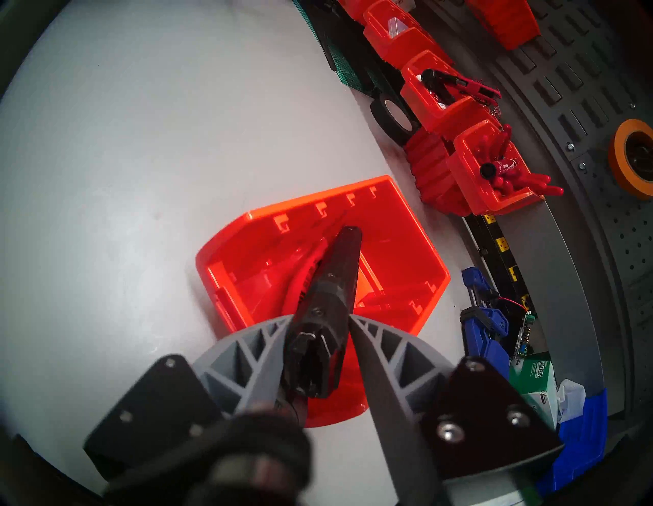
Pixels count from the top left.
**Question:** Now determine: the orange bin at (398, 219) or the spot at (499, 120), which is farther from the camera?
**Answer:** the spot at (499, 120)

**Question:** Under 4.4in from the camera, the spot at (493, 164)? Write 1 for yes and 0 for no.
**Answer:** 0

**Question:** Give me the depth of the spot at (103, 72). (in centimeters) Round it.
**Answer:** about 16cm

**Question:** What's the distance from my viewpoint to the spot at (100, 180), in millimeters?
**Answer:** about 138mm

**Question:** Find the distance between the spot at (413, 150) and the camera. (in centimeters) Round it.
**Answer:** about 44cm

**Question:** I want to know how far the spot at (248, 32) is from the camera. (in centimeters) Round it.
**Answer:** about 32cm

